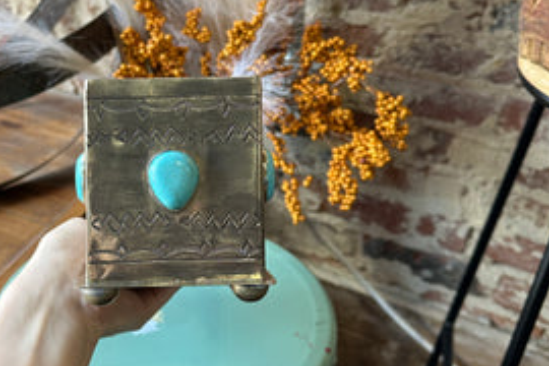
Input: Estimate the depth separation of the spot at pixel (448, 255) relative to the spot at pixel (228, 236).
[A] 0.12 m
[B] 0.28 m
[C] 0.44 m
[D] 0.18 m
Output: [C] 0.44 m
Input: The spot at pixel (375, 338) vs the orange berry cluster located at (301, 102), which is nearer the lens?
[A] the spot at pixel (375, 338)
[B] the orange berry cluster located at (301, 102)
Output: [B] the orange berry cluster located at (301, 102)
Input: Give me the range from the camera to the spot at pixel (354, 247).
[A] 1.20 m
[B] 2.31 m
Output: [A] 1.20 m
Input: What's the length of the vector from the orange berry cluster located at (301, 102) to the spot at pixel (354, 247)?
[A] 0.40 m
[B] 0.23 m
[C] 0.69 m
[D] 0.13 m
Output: [A] 0.40 m
